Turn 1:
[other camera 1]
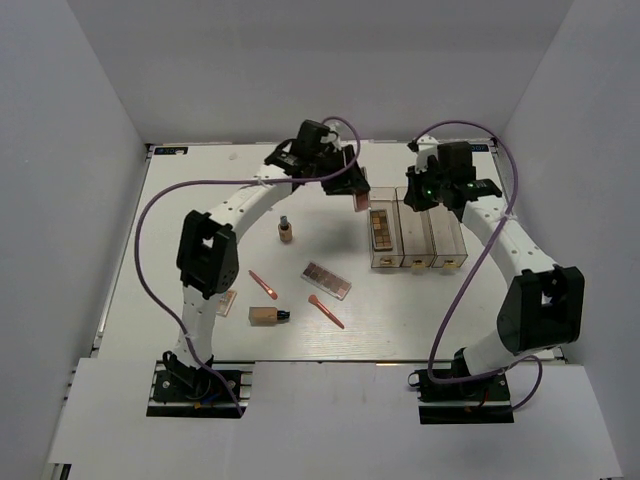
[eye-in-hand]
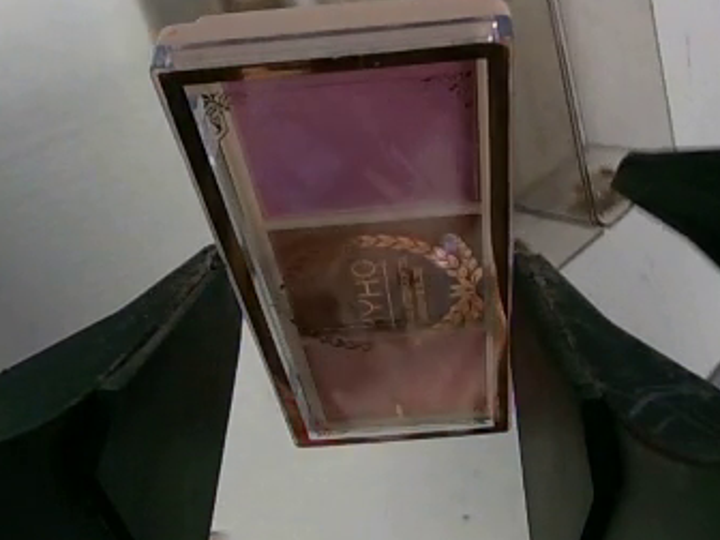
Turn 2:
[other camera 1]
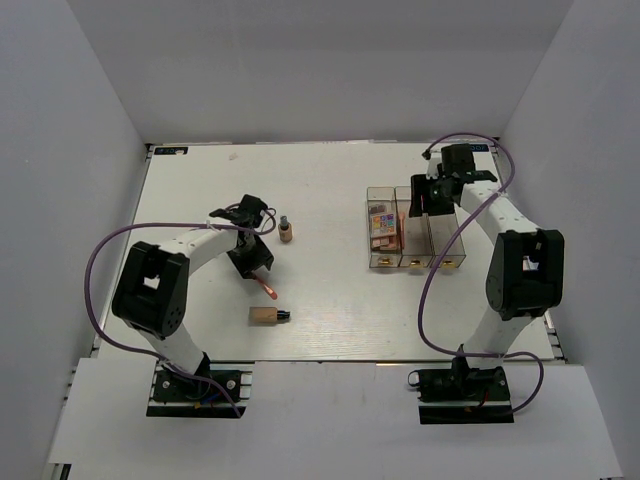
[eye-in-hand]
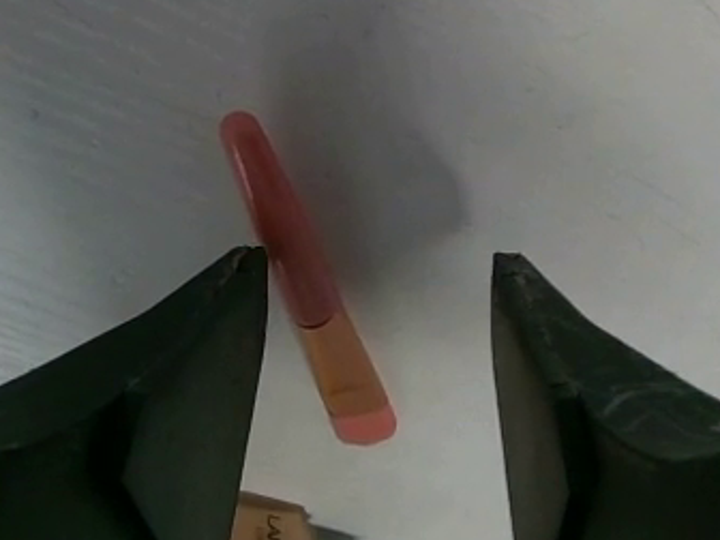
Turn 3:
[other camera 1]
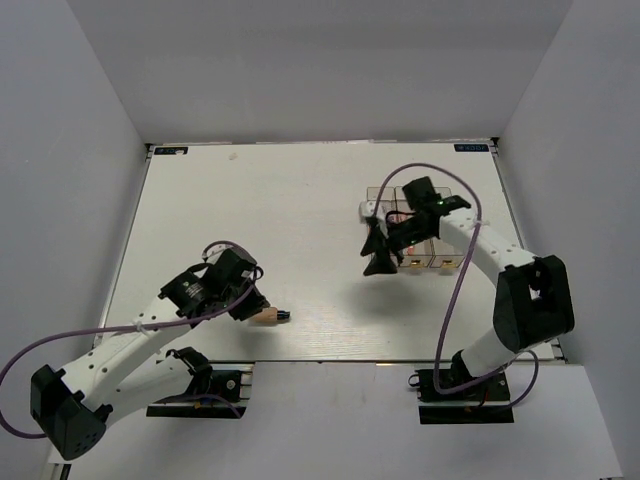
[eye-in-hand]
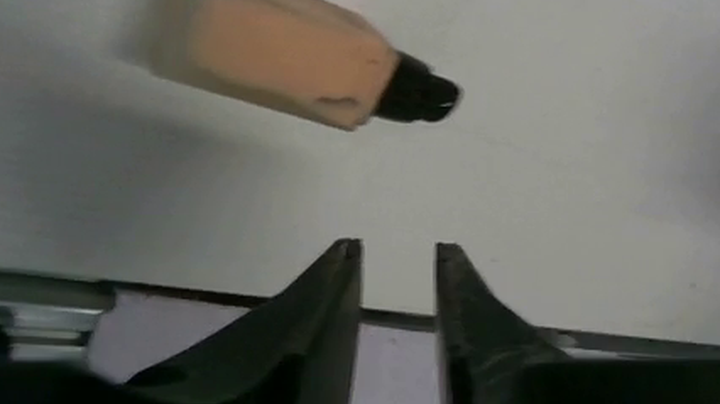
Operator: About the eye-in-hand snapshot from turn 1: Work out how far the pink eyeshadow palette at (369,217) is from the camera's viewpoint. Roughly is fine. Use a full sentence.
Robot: The camera is separated from the pink eyeshadow palette at (369,217) by 13 cm.
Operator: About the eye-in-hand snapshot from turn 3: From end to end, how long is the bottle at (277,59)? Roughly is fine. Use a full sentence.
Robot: At its longest, the bottle at (277,59) measures roughly 10 cm.
